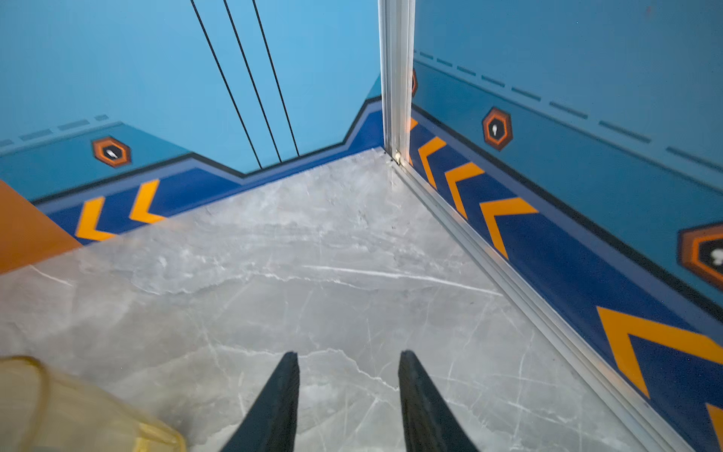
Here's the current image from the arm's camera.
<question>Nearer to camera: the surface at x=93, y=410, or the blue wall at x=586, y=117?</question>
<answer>the surface at x=93, y=410</answer>
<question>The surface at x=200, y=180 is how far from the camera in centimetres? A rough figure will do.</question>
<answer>45cm</answer>
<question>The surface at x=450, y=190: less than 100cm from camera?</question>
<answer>yes</answer>
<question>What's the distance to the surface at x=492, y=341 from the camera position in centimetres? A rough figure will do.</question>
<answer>24cm</answer>
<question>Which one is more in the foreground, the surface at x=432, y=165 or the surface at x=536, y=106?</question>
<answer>the surface at x=536, y=106</answer>
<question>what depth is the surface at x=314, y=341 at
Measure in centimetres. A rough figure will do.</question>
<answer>26cm</answer>
